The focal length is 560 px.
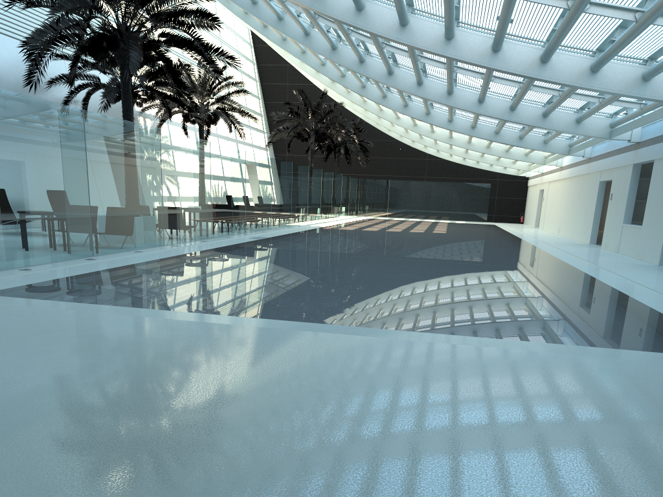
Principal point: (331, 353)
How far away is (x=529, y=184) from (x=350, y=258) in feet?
99.9

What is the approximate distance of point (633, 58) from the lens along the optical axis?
35.4ft

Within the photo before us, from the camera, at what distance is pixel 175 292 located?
774cm

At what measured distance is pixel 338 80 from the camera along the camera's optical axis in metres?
23.2

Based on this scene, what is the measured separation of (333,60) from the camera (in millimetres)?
17417

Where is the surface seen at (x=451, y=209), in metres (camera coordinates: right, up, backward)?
(8.55, 10.21, -40.16)

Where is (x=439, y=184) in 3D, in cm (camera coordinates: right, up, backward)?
(762, 1193, -3991)

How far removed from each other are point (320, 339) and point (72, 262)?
6.63 meters

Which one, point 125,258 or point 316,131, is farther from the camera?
point 316,131

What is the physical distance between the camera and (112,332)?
530cm

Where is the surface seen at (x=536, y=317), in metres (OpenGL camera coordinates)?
(2.58, 0.45, -7.11)

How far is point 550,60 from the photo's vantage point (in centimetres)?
1099

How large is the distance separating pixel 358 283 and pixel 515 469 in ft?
21.7

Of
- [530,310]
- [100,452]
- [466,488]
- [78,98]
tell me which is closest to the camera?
[466,488]

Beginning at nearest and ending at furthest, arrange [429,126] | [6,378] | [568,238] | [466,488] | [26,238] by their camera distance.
[466,488] → [6,378] → [26,238] → [568,238] → [429,126]

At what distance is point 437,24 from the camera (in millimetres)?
11222

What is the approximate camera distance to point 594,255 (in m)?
16.1

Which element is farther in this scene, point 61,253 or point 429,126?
point 429,126

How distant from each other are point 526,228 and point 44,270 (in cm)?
2899

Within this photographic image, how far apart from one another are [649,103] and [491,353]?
11489mm

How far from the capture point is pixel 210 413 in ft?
11.4

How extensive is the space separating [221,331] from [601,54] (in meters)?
9.88

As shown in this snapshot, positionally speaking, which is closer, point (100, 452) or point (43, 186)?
point (100, 452)
